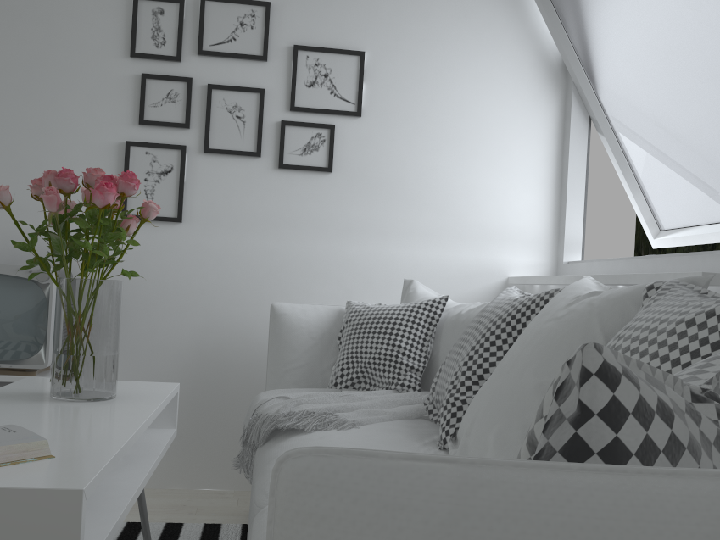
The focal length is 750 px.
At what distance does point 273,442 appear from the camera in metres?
2.02

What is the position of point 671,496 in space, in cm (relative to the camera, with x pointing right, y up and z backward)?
(13, -9, -31)

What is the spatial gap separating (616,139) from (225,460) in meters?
2.06

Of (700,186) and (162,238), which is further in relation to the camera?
(162,238)

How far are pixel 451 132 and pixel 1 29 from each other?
182 centimetres

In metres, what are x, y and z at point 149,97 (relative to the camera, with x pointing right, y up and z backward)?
(-0.83, 0.68, -2.98)

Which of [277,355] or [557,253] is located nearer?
[277,355]

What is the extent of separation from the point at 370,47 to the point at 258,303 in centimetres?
114

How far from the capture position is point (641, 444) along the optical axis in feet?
1.31

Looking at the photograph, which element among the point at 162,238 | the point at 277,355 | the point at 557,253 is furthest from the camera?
the point at 557,253

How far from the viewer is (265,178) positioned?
304 cm

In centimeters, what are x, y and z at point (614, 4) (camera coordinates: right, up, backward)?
(90, 94, -267)

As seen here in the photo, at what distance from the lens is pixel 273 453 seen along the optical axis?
6.23 ft

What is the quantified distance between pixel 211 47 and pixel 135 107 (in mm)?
386

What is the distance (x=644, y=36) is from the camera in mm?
2591

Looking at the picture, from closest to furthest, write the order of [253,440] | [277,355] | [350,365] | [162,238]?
[253,440], [350,365], [277,355], [162,238]

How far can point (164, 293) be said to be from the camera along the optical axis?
9.79 feet

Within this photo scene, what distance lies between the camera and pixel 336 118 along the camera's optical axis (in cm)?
308

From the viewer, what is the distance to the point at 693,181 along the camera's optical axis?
8.93 ft

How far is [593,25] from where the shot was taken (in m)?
2.86

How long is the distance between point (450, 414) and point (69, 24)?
2.19 meters

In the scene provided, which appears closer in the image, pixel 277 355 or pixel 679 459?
pixel 679 459

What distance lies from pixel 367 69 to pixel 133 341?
1.44m
